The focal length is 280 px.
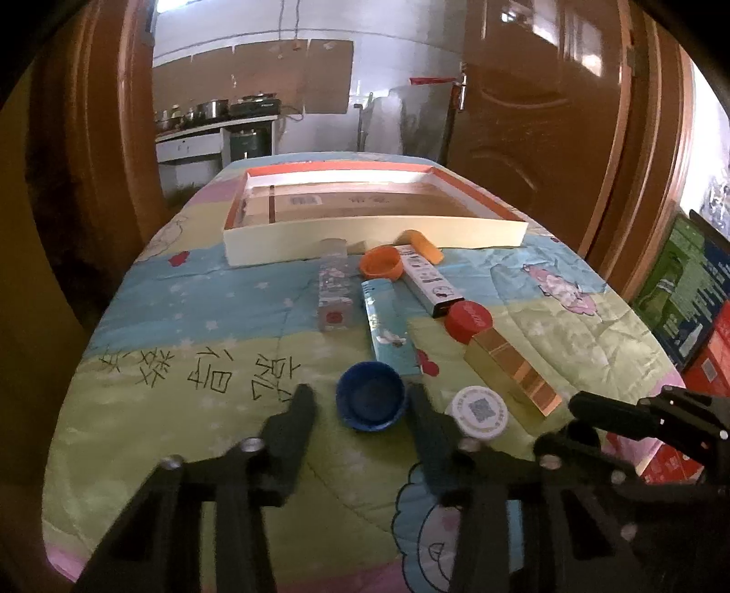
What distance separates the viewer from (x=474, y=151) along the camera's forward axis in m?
0.896

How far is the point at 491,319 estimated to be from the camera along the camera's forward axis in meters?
0.163

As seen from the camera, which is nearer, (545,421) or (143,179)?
(545,421)

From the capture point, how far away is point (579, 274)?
258mm

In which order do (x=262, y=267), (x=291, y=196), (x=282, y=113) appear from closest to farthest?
(x=262, y=267) → (x=291, y=196) → (x=282, y=113)

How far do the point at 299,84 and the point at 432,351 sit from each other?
2250 mm

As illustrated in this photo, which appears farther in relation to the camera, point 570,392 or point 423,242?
point 423,242

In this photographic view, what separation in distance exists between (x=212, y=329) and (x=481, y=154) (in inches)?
42.62

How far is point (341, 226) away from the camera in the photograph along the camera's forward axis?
8.10 inches

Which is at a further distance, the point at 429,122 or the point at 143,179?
the point at 429,122

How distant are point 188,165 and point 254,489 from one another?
221.1 centimetres

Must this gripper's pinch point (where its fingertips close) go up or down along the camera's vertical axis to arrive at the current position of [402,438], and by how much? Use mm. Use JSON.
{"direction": "down", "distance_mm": 18}

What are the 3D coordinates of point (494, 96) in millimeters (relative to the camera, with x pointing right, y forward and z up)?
(468, 670, 782)

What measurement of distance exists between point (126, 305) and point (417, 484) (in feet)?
0.739

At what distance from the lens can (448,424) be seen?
0.090 m

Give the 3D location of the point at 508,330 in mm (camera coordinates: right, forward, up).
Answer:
(99, 172, -8)

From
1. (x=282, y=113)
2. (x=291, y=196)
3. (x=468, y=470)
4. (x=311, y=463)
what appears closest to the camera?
(x=468, y=470)

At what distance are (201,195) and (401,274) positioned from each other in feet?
1.128

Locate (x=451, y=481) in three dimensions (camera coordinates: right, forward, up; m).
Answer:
(0.025, 0.066, -0.045)

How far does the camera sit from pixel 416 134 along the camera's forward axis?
1.520 meters

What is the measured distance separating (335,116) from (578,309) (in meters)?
2.191

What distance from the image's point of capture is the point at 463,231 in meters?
0.240

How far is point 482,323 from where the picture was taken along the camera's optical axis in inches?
6.25

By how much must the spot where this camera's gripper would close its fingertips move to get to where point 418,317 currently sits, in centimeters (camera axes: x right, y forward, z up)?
(3.6, 4.5, 3.5)

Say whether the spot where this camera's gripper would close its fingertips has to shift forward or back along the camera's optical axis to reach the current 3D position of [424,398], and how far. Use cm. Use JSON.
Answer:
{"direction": "back", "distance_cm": 2.4}

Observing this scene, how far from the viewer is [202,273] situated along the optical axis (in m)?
0.193

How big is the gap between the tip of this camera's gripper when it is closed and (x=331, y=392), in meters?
0.014
